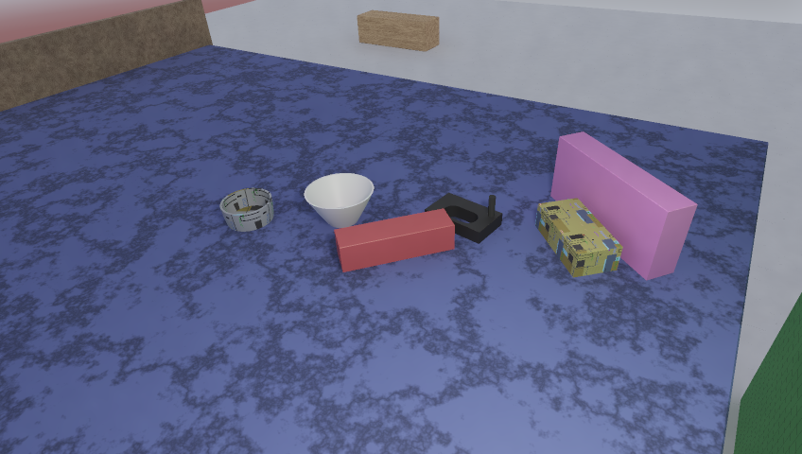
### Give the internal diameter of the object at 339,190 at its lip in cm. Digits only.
9.7

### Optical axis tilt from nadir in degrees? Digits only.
55

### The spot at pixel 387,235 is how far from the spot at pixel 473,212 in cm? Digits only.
14.6

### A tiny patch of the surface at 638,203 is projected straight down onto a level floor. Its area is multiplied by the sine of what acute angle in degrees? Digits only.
0

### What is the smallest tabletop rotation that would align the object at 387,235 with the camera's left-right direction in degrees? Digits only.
15

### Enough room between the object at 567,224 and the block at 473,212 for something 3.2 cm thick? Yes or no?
Yes

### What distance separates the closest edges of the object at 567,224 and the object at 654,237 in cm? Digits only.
0.5

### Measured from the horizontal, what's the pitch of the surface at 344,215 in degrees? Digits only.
62

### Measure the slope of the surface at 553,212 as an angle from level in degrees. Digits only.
1

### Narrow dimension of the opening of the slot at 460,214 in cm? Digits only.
2.9

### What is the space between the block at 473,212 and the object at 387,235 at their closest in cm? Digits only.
0.7

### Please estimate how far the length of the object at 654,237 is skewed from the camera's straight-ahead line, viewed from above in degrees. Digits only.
17

